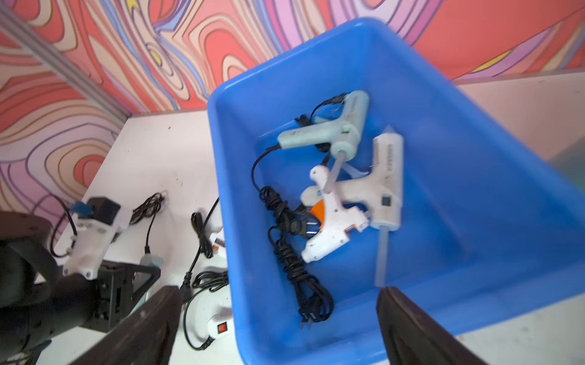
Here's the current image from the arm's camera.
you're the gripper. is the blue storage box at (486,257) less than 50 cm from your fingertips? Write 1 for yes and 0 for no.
1
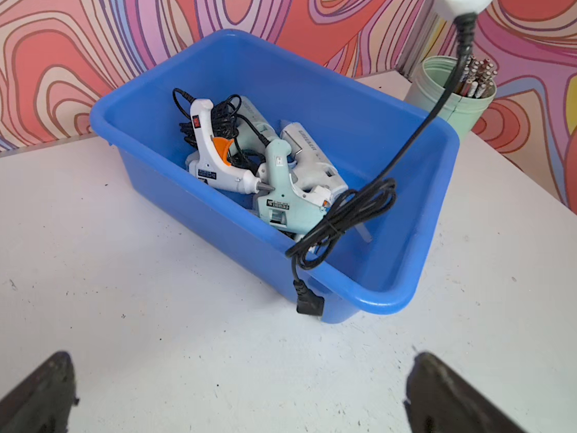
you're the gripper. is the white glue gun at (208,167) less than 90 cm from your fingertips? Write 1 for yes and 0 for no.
1
